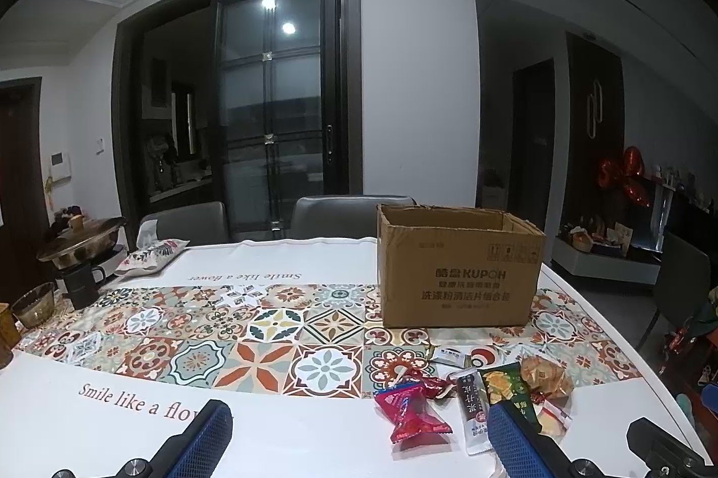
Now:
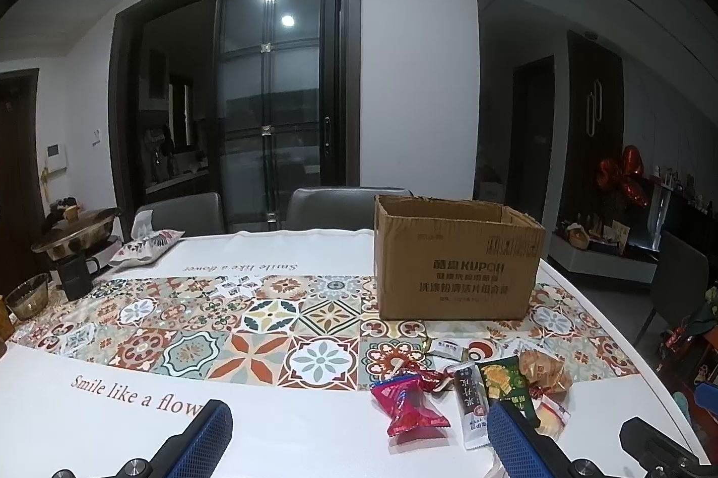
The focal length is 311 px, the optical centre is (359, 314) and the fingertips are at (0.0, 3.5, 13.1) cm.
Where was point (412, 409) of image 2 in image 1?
[415, 416]
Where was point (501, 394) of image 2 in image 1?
[503, 399]
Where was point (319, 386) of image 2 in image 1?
[324, 394]
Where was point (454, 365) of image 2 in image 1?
[456, 372]
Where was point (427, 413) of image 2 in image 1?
[429, 420]
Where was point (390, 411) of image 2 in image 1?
[394, 418]
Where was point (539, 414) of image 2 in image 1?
[541, 419]
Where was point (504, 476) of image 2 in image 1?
out of view
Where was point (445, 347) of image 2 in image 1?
[447, 355]
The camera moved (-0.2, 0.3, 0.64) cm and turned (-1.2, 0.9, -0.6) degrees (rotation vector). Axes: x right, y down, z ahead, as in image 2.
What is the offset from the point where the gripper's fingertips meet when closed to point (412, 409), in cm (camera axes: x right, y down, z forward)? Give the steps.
In image 1: (415, 416)
Lens distortion: small
Without the rotation = (415, 416) rotated by (1.2, -0.9, 0.6) degrees = (409, 409)
Shift in x = 409 - 412 = -3 px, too small to triangulate
Depth ≈ 26.8 cm
Right of the camera ≈ 4.8 cm
Down from the camera ≈ 8.5 cm
Offset = (right, down, depth) - fingertips = (4.8, 8.5, 26.8) - (0.0, 3.5, 13.1) = (4.8, 5.0, 13.7) cm
If I closed now, would that point be between the fingertips? no
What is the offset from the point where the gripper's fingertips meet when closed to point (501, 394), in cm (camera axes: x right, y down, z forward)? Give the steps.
In image 1: (503, 399)
Lens distortion: too large to triangulate
Depth ≈ 28.4 cm
Right of the camera ≈ 14.4 cm
Down from the camera ≈ 8.1 cm
Offset = (right, down, depth) - fingertips = (14.4, 8.1, 28.4) - (0.0, 3.5, 13.1) = (14.4, 4.6, 15.3) cm
If I closed now, would that point be between the fingertips? no
